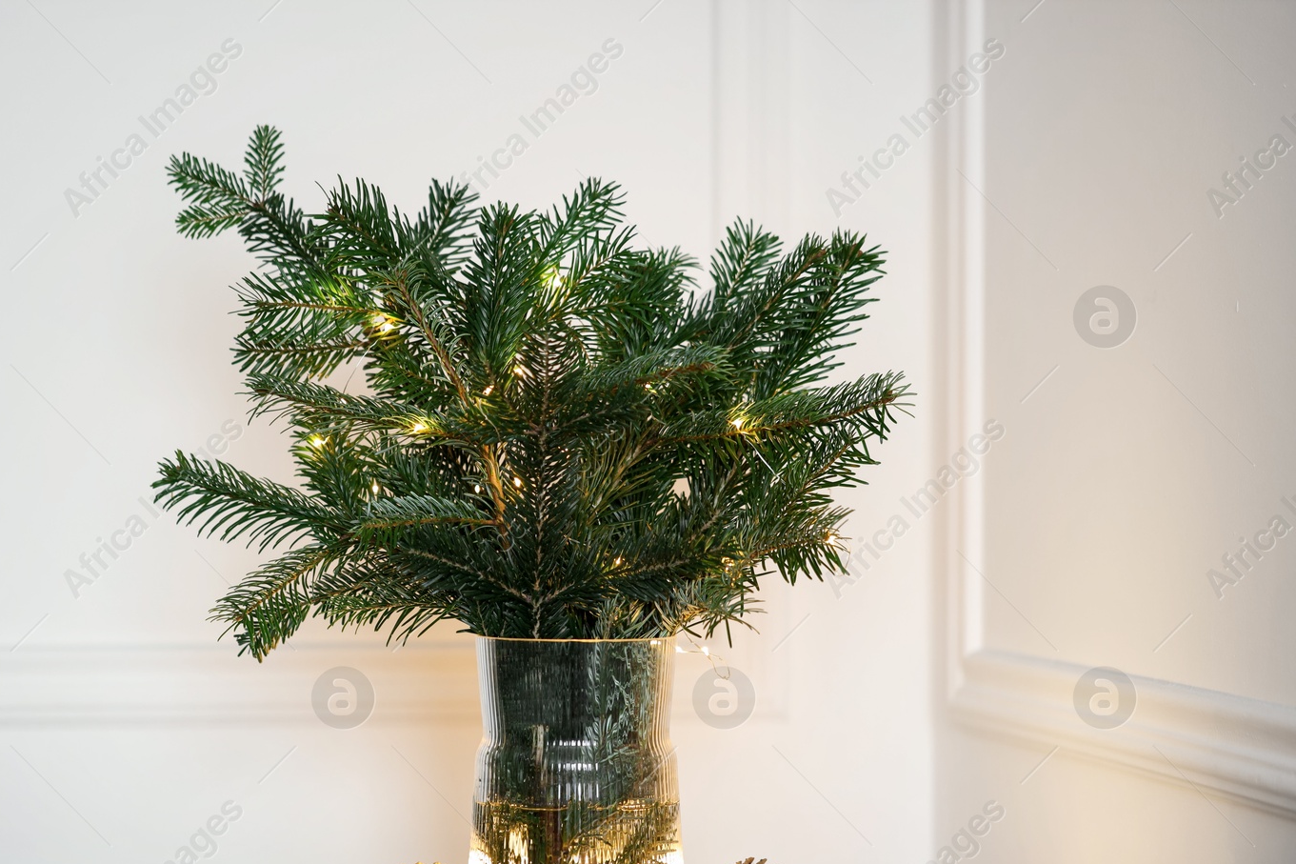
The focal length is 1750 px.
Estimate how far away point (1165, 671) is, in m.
1.226
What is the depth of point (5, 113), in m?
1.433
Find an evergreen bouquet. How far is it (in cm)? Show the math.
Position in the image: (533, 474)
Edge pixels: (265, 127), (679, 858)
Size in the image = sqrt((679 - 265)**2 + (858 - 127)**2) = 840 px
Actual size ~ 54.9 cm
Depth = focal length * actual size / size in the image = 1750 * 54.9 / 840 = 114.4 cm
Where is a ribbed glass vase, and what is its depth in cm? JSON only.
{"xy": [574, 787], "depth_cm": 113.6}
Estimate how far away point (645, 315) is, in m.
1.186
